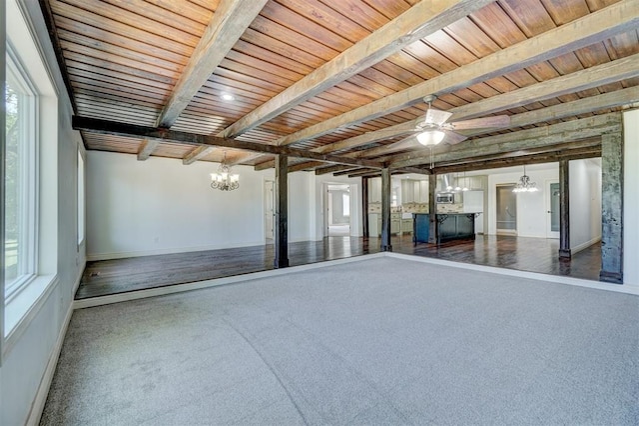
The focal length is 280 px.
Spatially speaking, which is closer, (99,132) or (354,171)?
(99,132)

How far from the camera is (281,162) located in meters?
5.51

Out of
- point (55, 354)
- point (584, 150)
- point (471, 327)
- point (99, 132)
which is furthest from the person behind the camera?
point (584, 150)

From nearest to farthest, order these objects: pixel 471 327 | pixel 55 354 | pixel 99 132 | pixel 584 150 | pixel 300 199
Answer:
pixel 55 354 < pixel 471 327 < pixel 99 132 < pixel 584 150 < pixel 300 199

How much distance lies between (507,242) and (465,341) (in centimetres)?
768

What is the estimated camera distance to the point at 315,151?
6.12 meters

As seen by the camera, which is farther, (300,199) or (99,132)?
(300,199)

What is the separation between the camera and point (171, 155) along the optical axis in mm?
6812

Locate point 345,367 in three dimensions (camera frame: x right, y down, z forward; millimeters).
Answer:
(196, 1143, 2100)

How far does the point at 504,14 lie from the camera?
203 cm

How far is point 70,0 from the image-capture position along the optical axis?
186 centimetres

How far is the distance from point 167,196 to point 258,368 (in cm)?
610

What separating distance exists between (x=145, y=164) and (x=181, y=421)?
6549 millimetres

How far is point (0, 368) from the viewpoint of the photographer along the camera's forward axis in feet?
3.82

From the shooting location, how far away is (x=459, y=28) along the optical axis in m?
2.17

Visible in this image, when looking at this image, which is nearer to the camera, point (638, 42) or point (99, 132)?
point (638, 42)

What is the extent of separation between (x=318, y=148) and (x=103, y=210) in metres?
4.87

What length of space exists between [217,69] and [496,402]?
3457 millimetres

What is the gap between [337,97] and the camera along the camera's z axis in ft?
11.5

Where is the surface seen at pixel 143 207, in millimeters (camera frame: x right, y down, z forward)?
(-4146, -129, 6668)

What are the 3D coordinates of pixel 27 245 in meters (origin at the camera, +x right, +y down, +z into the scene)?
(-2.22, 0.25, 2.15)

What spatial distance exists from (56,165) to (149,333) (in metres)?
1.70

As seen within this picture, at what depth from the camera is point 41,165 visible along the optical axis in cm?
232
